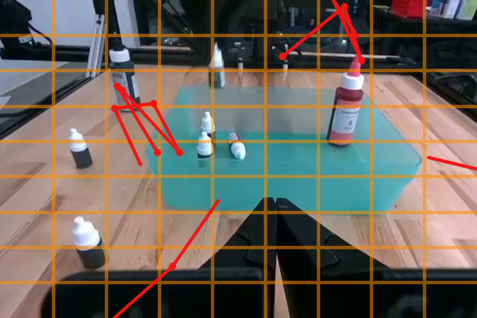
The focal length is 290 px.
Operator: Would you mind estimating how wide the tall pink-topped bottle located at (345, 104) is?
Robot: Maybe 0.032 meters.
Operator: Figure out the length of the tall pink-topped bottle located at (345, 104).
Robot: That's around 0.119 meters.
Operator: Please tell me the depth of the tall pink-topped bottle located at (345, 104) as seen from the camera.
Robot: That's 0.365 meters.
